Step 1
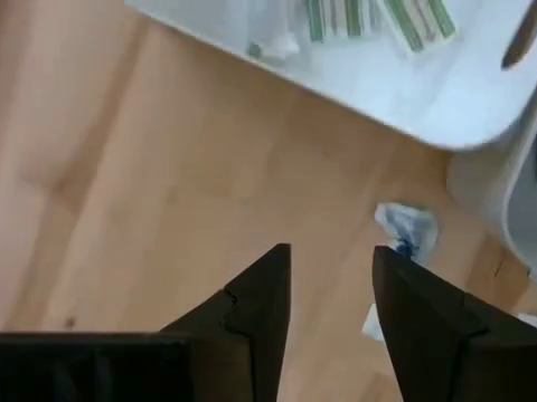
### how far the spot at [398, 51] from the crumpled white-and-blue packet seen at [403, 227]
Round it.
Best guess: 4 inches.

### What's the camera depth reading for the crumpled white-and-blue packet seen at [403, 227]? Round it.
8 inches, roughly.

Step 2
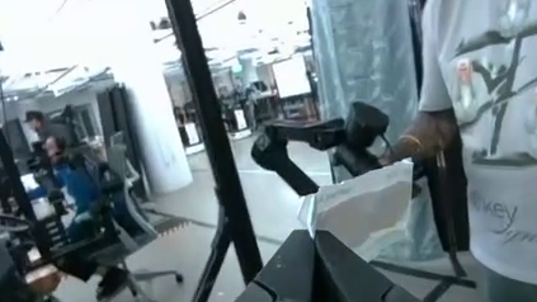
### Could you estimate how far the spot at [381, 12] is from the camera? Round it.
Maybe 71 inches.

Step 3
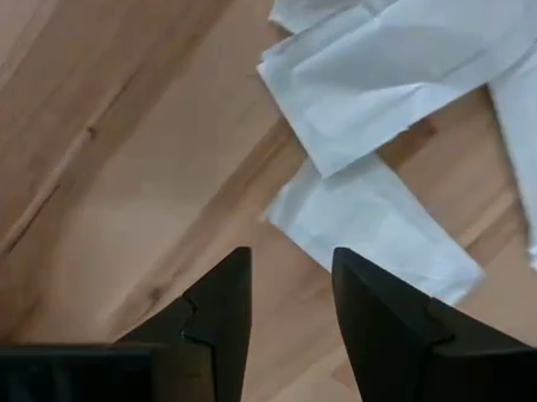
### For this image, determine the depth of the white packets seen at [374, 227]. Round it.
5 inches.

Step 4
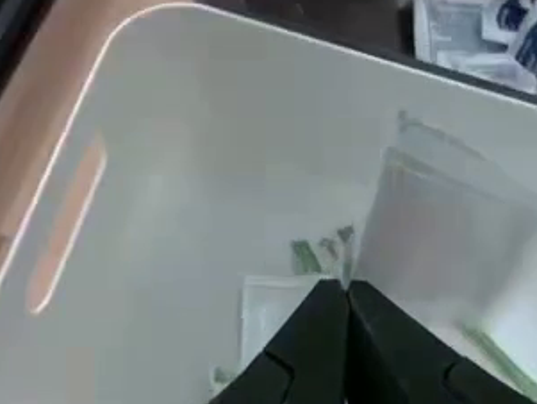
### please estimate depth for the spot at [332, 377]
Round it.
About 3 inches from the camera.

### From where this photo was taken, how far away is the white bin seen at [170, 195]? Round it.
Around 9 inches.

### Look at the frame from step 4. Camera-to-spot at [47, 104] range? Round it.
The depth is 10 inches.

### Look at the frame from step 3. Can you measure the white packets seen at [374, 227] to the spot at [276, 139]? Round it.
Close to 2 inches.

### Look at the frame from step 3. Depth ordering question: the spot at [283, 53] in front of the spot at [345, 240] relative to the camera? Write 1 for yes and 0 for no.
1

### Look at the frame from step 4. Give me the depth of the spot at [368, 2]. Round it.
Roughly 11 inches from the viewpoint.

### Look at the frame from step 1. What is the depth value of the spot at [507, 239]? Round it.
It's roughly 5 inches from the lens.

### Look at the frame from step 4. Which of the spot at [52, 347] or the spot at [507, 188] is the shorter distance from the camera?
The spot at [52, 347] is closer to the camera.

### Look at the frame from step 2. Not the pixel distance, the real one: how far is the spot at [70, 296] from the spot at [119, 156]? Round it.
They're about 41 inches apart.

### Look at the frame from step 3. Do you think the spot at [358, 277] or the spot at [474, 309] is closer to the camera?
The spot at [358, 277].

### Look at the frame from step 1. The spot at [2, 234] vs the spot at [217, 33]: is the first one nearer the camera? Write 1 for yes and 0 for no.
0

